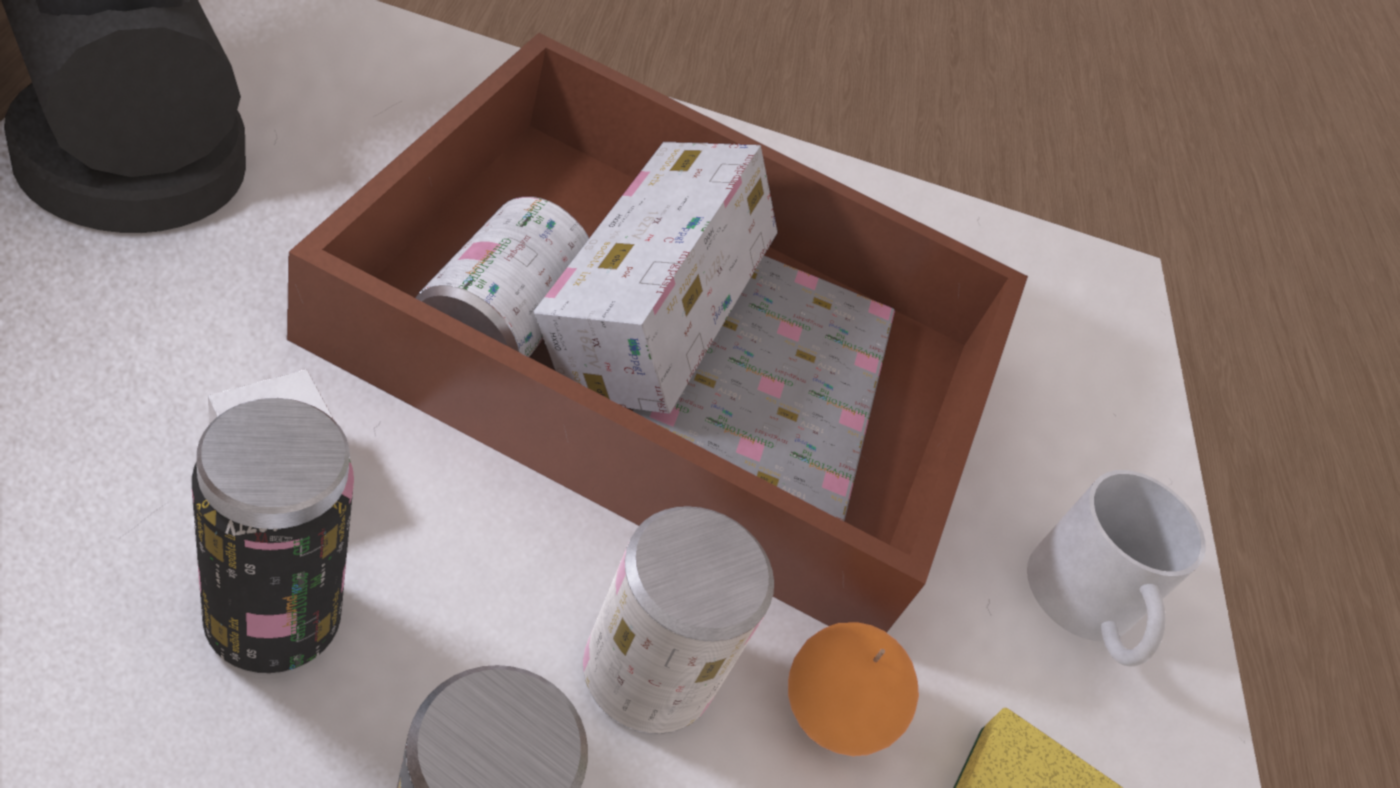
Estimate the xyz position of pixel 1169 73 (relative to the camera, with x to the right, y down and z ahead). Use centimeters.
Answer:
(108.8, -74.3, 271.2)

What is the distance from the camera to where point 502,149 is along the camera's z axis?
2.872ft

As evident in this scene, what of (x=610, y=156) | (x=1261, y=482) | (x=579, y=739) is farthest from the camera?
(x=1261, y=482)

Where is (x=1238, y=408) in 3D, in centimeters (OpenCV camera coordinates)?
(91.0, 2.4, 197.7)

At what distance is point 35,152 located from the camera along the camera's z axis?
71.0cm

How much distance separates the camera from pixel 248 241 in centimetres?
75.8

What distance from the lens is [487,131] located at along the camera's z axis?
827 millimetres

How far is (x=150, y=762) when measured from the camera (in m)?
0.539

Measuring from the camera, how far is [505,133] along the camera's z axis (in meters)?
0.864

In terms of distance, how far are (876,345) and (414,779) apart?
18.71 inches

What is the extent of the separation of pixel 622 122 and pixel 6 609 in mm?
515

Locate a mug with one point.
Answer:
(1105, 576)

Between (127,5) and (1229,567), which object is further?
(1229,567)

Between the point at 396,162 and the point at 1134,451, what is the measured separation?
0.559m

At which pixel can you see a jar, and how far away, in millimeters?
(272,532), 488 millimeters

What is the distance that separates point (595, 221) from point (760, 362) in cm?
17.4

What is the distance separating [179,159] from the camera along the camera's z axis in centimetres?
72.0

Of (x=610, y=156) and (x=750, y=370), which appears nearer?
(x=750, y=370)

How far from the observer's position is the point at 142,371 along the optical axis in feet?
2.207
